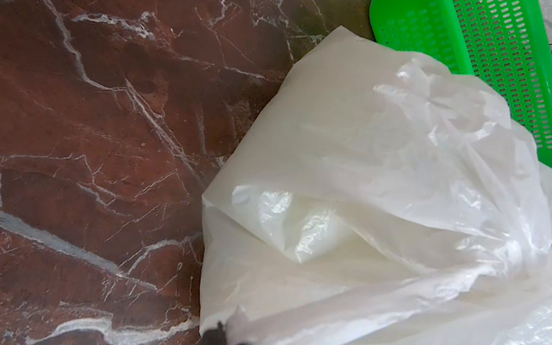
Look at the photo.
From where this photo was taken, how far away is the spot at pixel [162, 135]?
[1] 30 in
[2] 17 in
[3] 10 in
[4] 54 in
3
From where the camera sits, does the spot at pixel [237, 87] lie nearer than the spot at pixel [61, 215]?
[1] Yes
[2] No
2
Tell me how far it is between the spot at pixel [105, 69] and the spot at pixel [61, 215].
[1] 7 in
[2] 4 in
2
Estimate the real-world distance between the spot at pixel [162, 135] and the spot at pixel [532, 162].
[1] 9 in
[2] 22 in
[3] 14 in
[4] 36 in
1
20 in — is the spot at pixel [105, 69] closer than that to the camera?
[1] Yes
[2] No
1
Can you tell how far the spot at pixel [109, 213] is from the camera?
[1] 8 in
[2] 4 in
1
